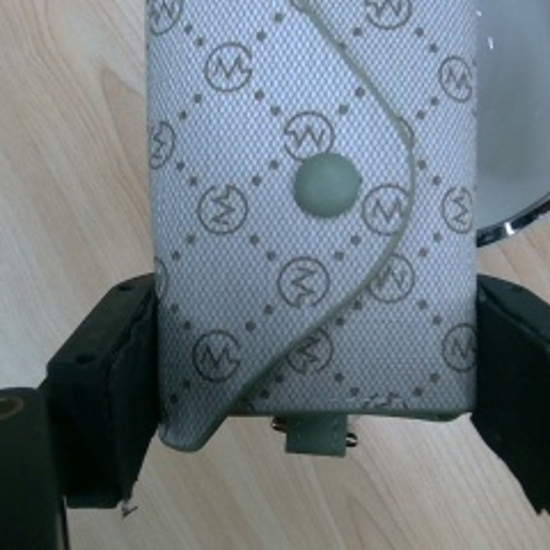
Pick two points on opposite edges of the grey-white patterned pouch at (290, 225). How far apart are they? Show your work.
Physical size ~ 5.4 cm
Edges: (154, 225), (470, 225)
Apparent size = 470 - 154 = 316 px
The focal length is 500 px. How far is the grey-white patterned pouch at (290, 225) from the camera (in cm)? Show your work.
Distance from the camera = focal length * physical size / apparent size = 500 * 5.4 / 316 = 8.5 cm
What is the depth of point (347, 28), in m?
0.080
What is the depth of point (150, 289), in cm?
9.2
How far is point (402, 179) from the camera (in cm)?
8.1
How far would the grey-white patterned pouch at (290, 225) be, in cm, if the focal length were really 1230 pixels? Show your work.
Distance from the camera = focal length * physical size / apparent size = 1230 * 5.4 / 316 = 21.0 cm
